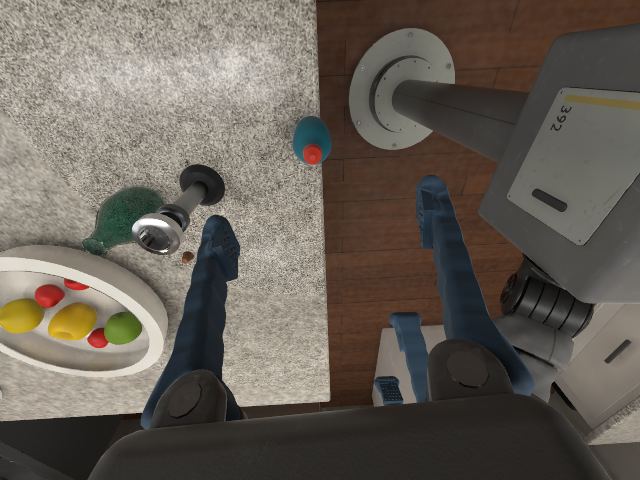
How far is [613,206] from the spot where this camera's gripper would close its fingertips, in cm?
38.2

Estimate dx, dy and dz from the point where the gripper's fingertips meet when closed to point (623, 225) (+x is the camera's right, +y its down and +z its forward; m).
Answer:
(0.358, 0.000, 0.125)

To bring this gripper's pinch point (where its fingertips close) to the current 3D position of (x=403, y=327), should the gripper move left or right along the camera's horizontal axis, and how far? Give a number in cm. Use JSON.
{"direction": "right", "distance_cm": 8.8}

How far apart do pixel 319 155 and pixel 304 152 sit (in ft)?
0.080

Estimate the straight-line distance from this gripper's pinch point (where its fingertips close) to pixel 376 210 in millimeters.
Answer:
1604

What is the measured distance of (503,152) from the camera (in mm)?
487

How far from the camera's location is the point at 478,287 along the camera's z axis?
0.285ft

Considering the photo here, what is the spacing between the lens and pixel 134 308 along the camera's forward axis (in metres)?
0.687

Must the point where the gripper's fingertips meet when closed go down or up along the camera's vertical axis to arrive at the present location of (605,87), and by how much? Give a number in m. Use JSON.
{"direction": "up", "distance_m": 0.176}

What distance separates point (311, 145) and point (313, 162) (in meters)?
0.026

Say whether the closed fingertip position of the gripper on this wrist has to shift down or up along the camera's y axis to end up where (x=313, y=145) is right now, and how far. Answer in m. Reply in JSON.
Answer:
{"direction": "up", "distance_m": 0.134}

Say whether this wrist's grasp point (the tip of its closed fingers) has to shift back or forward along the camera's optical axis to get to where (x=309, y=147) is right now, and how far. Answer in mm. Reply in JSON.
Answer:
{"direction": "forward", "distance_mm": 225}

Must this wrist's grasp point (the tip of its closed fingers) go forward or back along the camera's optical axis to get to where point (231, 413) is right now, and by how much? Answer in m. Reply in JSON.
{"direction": "back", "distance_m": 0.098}

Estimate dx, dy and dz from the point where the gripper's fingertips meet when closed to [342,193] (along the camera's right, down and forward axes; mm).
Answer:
(144, -284, 1468)

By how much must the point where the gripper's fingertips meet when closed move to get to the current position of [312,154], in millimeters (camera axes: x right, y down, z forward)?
(-13, -117, 222)

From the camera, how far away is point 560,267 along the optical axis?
0.373 meters

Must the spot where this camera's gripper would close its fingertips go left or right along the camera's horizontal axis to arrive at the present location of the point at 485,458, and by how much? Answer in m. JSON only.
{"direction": "right", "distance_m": 0.026}

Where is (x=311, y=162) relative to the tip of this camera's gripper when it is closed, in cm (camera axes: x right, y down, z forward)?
(-1.5, -10.8, 23.4)

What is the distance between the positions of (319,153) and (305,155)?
0.074 feet

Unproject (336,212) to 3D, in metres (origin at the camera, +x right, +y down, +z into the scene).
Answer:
(0.112, -0.186, 1.720)
